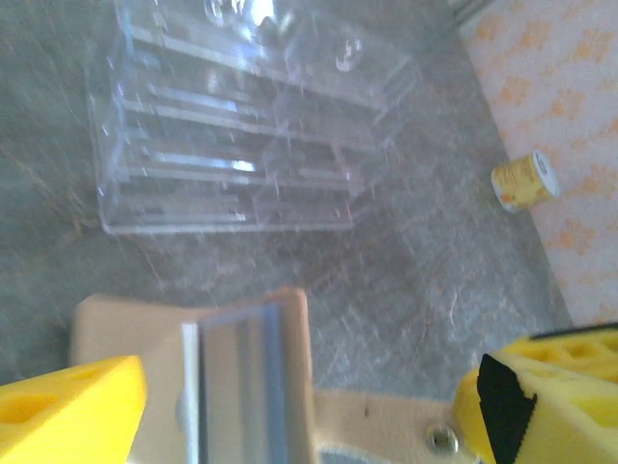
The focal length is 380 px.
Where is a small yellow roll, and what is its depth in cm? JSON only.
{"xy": [524, 180], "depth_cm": 53.0}
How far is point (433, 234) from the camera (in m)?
0.412
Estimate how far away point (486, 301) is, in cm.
43.6
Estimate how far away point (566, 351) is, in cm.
12.3
